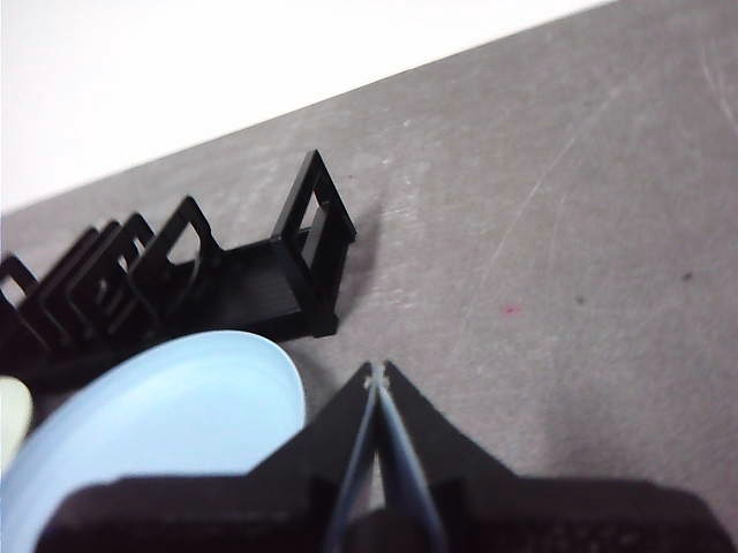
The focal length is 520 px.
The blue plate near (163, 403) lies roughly 26.5 cm from the fingertips.
